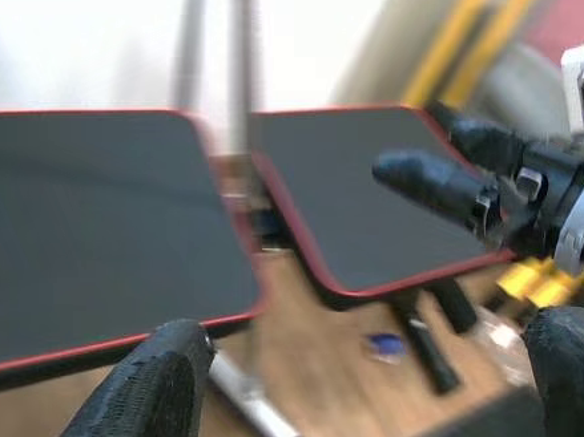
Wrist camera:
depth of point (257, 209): 66.0 centimeters
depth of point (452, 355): 114.0 centimeters
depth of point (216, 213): 60.1 centimeters
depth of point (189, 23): 81.3 centimeters
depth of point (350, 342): 106.7 centimeters
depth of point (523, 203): 27.4 centimeters
